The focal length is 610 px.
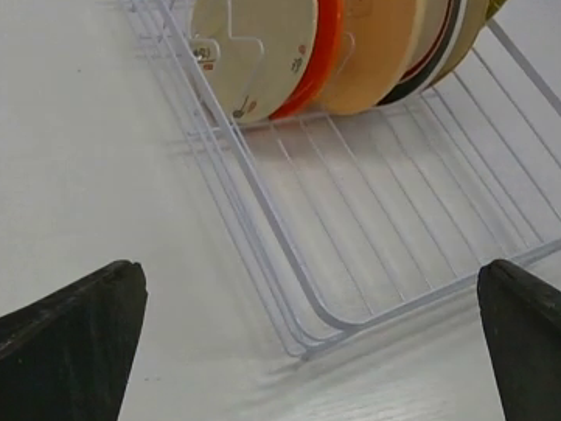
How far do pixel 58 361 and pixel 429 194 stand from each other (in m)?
0.472

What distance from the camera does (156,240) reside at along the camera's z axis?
44.2cm

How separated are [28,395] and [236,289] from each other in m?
0.340

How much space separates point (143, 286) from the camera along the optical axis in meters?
0.155

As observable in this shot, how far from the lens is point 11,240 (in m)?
0.412

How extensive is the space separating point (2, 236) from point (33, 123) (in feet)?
0.327

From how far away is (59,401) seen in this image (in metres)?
0.109

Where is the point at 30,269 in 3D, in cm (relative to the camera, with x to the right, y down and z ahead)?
(-16.0, 3.8, 40.5)

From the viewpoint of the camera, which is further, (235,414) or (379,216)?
(379,216)

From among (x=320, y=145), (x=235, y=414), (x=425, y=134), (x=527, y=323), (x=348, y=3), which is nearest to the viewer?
(x=527, y=323)

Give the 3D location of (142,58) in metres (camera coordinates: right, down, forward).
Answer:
(-0.119, -0.132, 0.537)

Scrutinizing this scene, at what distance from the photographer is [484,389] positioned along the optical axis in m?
0.450

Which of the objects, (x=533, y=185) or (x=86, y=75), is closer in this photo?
(x=86, y=75)

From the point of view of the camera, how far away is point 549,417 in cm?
10.2

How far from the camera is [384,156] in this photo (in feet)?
1.826

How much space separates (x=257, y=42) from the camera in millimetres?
483

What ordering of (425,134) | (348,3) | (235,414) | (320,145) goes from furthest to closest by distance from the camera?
(425,134) > (320,145) > (348,3) > (235,414)

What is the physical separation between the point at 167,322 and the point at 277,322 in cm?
7.6

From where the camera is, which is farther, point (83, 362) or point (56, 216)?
point (56, 216)

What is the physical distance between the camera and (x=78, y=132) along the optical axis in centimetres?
47.4

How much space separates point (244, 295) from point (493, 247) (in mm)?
238

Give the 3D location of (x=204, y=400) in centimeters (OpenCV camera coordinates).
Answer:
(-4.7, 11.9, 38.9)

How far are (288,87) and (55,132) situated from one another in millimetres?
178
